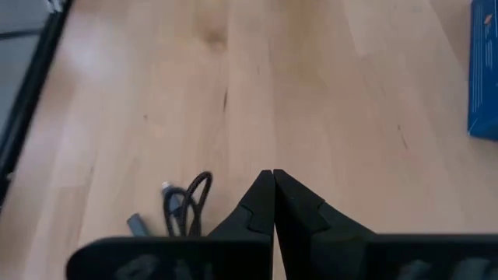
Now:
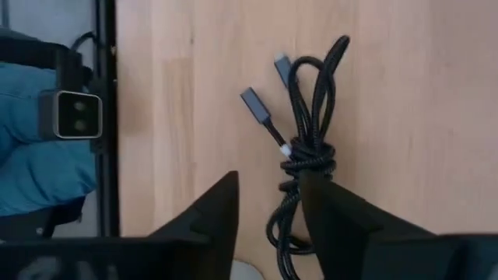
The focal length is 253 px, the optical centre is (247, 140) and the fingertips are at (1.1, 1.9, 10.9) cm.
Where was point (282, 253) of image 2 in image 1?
out of view
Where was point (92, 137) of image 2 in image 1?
out of view
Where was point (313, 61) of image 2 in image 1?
[180, 191]
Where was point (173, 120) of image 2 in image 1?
[53, 249]
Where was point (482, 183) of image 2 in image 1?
out of view
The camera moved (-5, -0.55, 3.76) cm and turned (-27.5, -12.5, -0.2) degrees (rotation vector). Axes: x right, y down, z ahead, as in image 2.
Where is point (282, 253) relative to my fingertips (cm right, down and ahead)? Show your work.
Match in image 1: out of view, so can't triangulate
Estimated depth ≈ 19.5 cm
Right of the camera = (x − centre x) × depth / focal length = (282 − 247) × 19.5 / 253 = 2.7 cm
Down from the camera = (y − centre y) × depth / focal length = (253 − 140) × 19.5 / 253 = 8.7 cm
From the fingertips = (right, down, depth) − fingertips = (2.7, 8.7, 19.5) − (1.1, 1.9, 10.9) = (1.6, 6.8, 8.6) cm
Would the fingertips close on that exact spot? no
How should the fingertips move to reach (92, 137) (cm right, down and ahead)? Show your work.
Match in image 1: out of view, so can't triangulate
Estimated depth ≈ 24.7 cm
Right of the camera ≈ -15.4 cm
Down from the camera ≈ -0.3 cm
From the fingertips = (right, down, depth) − fingertips = (-15.4, -0.3, 24.7) − (1.1, 1.9, 10.9) = (-16.5, -2.2, 13.8) cm
Would the fingertips close on that exact spot? no
